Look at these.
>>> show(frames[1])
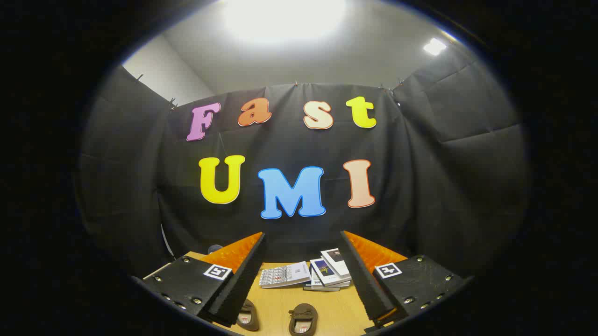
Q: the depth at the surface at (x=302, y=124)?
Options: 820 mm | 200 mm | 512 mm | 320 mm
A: 820 mm
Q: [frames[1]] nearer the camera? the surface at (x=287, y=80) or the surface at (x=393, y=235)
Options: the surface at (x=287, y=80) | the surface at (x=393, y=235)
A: the surface at (x=393, y=235)
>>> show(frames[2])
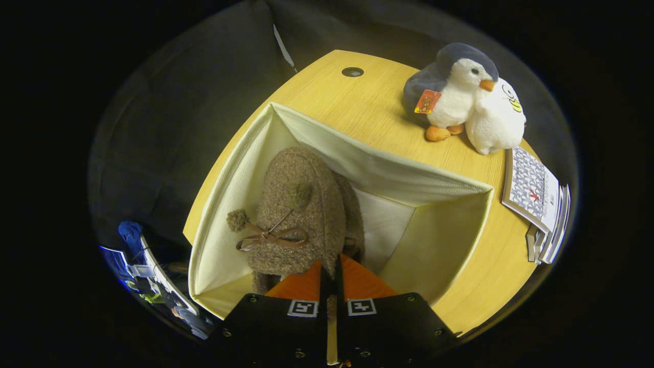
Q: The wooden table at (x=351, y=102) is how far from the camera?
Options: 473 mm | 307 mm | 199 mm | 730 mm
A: 307 mm
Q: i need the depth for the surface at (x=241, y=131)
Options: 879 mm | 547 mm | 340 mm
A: 340 mm
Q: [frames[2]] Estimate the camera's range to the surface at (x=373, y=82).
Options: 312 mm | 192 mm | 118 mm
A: 312 mm
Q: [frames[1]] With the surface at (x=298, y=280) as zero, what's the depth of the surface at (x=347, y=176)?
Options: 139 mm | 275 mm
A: 275 mm
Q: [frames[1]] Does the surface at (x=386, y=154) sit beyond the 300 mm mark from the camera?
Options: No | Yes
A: Yes
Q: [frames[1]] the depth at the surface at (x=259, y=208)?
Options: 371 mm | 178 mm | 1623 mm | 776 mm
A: 776 mm
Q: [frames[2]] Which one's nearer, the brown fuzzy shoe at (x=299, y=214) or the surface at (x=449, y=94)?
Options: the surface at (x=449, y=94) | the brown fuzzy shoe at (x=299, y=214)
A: the brown fuzzy shoe at (x=299, y=214)
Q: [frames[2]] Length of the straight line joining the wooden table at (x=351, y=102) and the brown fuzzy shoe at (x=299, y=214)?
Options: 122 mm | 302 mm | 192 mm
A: 302 mm
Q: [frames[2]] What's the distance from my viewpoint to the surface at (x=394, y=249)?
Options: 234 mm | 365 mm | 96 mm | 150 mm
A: 234 mm
